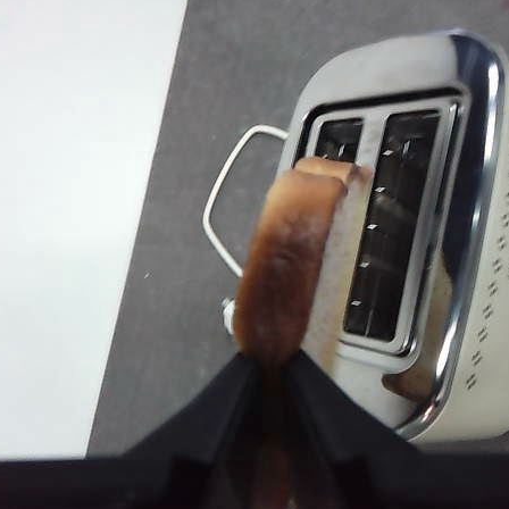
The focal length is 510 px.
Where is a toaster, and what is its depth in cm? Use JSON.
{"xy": [452, 270], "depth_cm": 27.4}
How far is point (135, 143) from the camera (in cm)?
80.2
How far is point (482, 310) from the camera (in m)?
0.286
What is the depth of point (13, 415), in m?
0.679
